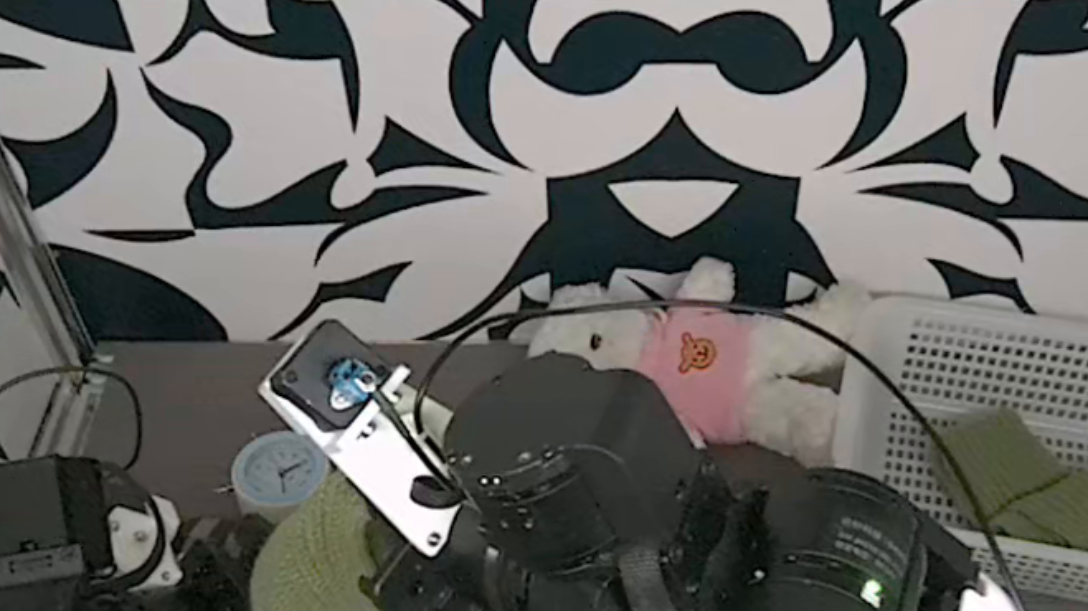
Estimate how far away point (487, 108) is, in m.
1.06
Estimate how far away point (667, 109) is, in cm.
107.5
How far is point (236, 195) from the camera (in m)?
1.13
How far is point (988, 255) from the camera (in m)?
1.19
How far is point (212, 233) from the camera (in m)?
1.16
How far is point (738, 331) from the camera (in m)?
1.11
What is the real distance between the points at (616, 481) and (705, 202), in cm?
81.6
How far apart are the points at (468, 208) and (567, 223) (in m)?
0.09
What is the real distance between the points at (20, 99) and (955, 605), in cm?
94.6
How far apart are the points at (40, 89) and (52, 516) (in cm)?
56.1
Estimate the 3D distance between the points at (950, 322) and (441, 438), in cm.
81.5
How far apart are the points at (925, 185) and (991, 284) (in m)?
0.16
